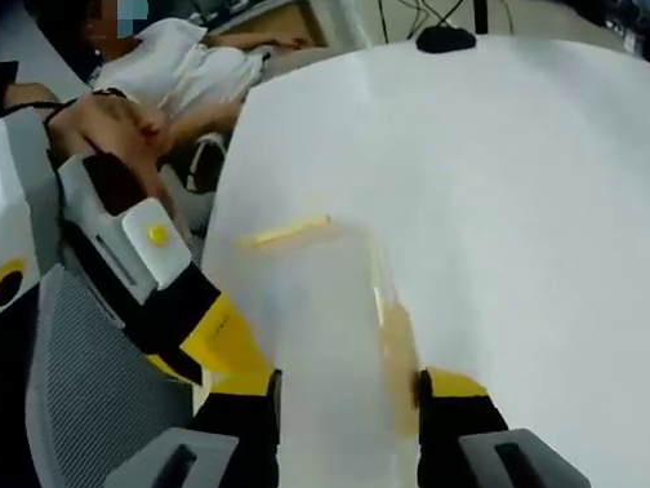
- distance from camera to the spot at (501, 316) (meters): 0.156
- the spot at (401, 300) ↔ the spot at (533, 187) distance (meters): 0.155
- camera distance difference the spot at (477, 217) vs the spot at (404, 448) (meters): 0.052
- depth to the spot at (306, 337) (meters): 0.203
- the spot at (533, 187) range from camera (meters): 0.184
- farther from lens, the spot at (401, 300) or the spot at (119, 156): spot at (401, 300)
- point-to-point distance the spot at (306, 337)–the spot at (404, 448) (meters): 0.112
